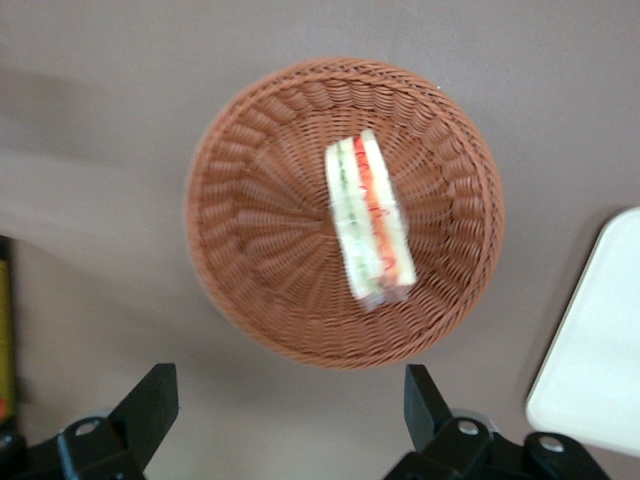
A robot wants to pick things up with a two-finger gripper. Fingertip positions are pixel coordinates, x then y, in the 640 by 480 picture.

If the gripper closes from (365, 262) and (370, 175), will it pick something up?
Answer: No

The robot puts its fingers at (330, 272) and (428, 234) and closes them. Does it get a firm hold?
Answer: Yes

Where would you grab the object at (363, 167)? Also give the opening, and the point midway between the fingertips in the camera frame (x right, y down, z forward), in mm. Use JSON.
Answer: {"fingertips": [[325, 232], [411, 207]], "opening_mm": 73, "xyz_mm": [37, -20, 317]}

